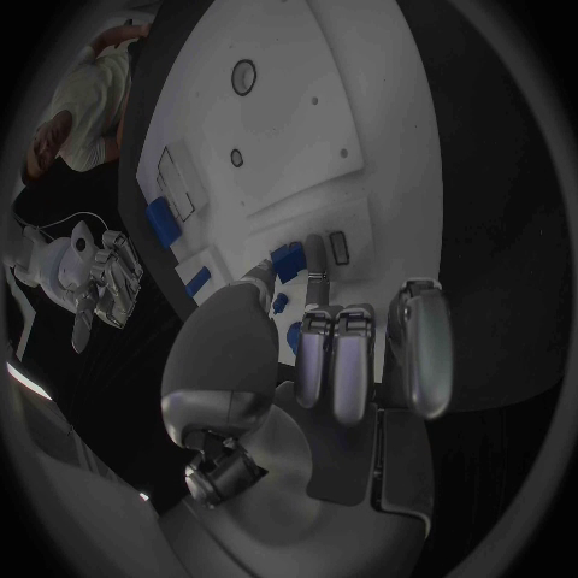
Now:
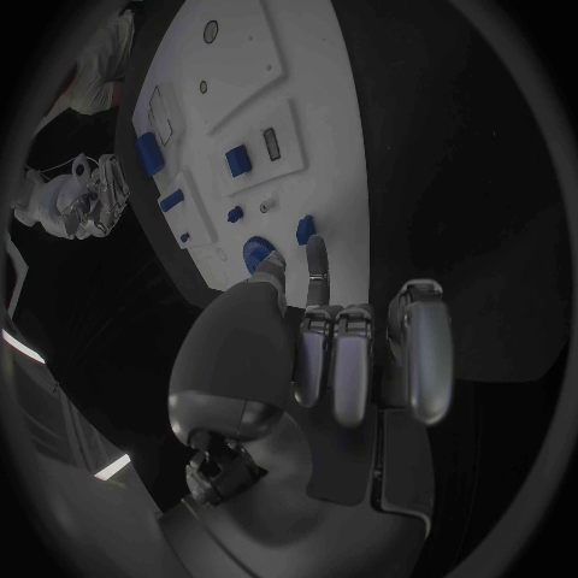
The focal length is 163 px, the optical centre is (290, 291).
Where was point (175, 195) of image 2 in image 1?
[200, 275]
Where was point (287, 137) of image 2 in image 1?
[359, 244]
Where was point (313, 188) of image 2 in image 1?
[378, 290]
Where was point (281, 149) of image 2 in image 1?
[350, 255]
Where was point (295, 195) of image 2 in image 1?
[357, 294]
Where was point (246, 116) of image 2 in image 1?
[300, 204]
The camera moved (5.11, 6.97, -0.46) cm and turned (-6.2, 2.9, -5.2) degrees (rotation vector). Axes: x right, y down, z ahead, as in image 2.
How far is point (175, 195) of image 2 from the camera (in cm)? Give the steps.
Match in image 1: (200, 275)
Lens distortion: too large to triangulate
Depth by eye ≈ 20.0 cm
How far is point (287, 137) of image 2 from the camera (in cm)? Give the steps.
Match in image 1: (359, 244)
Lens distortion: too large to triangulate
Depth by eye ≈ 11.6 cm
